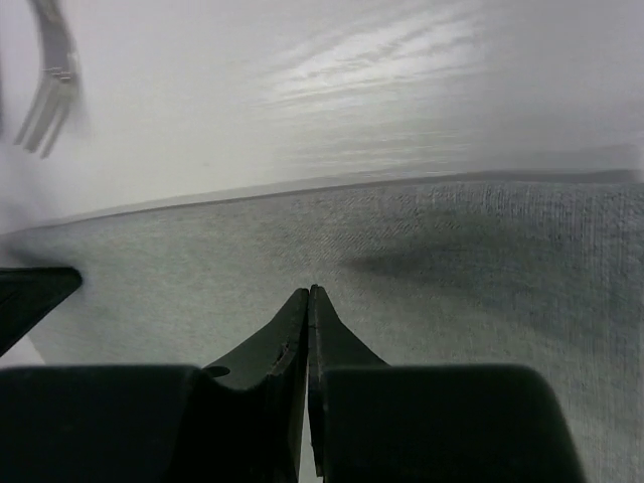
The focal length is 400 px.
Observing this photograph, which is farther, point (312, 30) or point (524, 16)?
point (312, 30)

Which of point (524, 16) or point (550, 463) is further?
point (524, 16)

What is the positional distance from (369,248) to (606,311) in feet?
0.228

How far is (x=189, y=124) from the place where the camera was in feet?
0.577

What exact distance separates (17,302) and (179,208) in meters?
0.157

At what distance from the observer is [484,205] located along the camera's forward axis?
0.366ft

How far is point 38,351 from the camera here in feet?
1.376

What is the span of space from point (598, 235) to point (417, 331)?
6.4 cm

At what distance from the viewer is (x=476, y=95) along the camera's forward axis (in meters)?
0.115

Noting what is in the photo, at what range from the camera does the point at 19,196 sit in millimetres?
290

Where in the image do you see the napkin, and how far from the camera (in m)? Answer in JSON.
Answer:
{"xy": [453, 302], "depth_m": 0.128}

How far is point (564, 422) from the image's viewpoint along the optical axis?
0.032 meters

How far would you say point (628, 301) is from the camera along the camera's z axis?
10.5cm

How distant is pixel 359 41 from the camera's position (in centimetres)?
12.5

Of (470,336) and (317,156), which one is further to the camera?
(317,156)

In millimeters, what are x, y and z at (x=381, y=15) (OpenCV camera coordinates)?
(17, -69, 118)

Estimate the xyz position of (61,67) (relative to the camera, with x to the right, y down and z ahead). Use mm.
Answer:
(-134, -90, 200)
